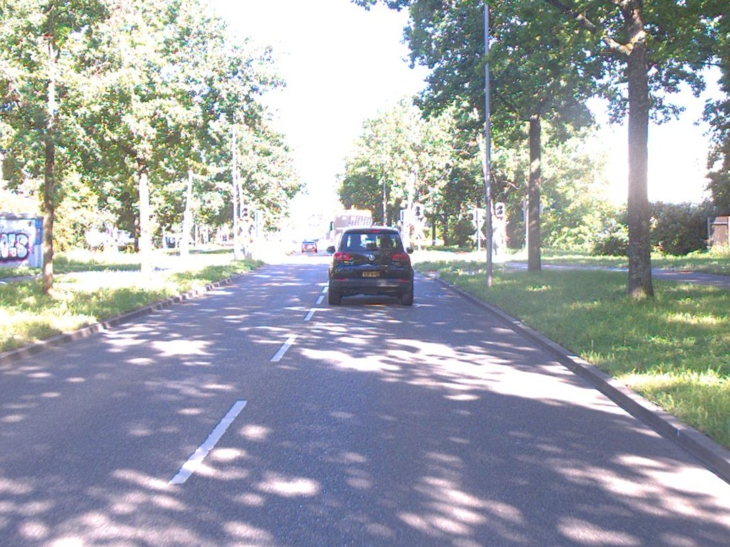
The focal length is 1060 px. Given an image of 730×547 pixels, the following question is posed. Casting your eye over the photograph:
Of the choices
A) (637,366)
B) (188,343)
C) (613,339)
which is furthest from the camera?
(188,343)

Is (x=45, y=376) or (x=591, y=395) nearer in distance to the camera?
(x=591, y=395)

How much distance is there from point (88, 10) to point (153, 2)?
860 centimetres

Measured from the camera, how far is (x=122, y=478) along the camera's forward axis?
671 cm

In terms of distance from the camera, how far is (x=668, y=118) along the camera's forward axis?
106 ft

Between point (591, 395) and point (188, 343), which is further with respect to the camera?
point (188, 343)

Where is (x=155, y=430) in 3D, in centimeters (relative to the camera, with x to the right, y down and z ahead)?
(-166, 118, 857)

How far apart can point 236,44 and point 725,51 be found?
15500 millimetres

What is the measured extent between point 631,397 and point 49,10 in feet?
64.9

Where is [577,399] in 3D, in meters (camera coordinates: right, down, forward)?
(2.00, 1.13, 9.97)

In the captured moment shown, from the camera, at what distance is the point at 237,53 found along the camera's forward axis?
34.5 meters

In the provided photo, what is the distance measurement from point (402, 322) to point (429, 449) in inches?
423

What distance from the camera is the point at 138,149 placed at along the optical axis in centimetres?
3331

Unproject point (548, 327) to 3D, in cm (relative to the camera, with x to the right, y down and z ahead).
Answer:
(269, 76, 1551)

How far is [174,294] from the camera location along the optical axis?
26801 millimetres

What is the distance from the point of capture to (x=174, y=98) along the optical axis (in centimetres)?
3438

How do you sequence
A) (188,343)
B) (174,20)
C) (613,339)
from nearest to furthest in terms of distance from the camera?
1. (613,339)
2. (188,343)
3. (174,20)

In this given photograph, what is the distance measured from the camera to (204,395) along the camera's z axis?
1017 centimetres

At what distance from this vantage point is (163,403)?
32.5 feet

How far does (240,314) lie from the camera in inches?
817

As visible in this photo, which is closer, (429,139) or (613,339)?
(613,339)

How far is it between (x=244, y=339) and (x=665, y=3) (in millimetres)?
10355

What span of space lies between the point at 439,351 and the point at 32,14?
13.7 meters
